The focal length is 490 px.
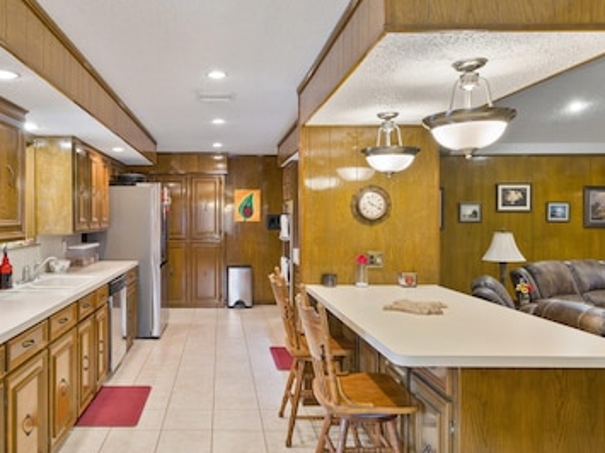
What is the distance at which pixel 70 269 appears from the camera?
4.38 metres

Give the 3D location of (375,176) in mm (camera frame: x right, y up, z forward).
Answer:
(564, 411, 4226)

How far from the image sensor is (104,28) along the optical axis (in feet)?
8.37

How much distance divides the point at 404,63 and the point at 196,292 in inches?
228

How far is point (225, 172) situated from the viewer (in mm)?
7628

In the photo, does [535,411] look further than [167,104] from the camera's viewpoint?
No

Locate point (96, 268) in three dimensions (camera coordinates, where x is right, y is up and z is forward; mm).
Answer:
(-2040, -412, 4565)

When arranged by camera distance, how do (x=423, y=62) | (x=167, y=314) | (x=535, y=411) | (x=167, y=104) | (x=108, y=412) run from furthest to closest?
(x=167, y=314) → (x=167, y=104) → (x=108, y=412) → (x=423, y=62) → (x=535, y=411)

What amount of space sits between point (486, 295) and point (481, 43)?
3.14 metres

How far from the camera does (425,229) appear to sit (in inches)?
169

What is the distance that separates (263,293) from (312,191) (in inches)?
163

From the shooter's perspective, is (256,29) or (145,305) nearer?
(256,29)

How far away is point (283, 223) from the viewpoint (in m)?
6.55

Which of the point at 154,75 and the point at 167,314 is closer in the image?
the point at 154,75

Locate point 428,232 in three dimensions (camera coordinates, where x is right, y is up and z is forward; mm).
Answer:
(992, -52, 4302)

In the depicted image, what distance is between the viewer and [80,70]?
9.75ft

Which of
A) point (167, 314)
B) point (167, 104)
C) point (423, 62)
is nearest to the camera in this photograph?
point (423, 62)

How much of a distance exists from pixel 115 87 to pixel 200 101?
0.78m

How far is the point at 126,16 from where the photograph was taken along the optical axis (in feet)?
7.92

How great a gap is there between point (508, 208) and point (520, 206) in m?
0.18

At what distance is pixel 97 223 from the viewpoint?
4.81 metres

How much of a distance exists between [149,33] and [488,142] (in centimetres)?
187

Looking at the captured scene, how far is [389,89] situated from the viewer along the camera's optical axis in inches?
121
